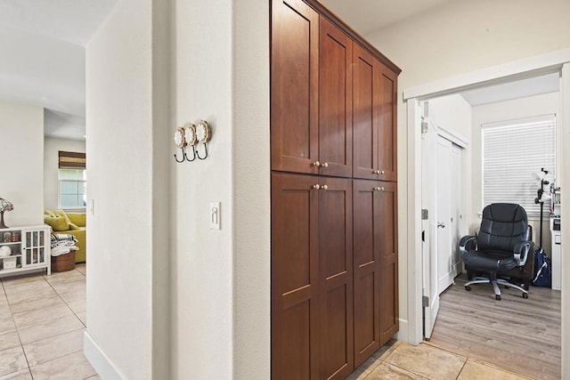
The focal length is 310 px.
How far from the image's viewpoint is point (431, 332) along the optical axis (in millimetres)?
2715

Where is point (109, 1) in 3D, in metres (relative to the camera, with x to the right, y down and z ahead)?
(-1.08, -1.16, 1.90)

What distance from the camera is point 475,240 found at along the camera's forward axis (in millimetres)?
4320

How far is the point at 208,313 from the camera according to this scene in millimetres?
1354

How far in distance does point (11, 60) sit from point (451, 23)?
4.21m

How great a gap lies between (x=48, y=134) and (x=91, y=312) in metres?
6.56

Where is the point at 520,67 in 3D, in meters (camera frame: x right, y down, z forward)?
(1.56, -0.81, 2.04)

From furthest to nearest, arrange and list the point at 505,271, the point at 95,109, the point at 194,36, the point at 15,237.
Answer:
1. the point at 15,237
2. the point at 505,271
3. the point at 95,109
4. the point at 194,36

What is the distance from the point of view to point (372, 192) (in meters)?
2.28

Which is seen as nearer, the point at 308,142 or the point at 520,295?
the point at 308,142

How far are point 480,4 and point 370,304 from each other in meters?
2.31

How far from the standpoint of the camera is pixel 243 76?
1.27 m

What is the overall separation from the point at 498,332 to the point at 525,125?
3286mm

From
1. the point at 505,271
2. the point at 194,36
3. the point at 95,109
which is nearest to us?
the point at 194,36

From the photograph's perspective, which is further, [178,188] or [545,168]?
[545,168]

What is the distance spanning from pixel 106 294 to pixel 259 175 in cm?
152

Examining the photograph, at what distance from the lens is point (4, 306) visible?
11.3 ft

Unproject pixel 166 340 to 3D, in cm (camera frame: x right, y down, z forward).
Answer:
(-62, 79, 162)

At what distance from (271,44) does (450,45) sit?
1.70 metres

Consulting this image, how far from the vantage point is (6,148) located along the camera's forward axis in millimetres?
4613

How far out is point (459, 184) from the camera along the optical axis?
4.61m

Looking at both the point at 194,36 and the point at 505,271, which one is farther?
the point at 505,271

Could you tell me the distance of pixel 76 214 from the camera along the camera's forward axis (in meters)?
6.60
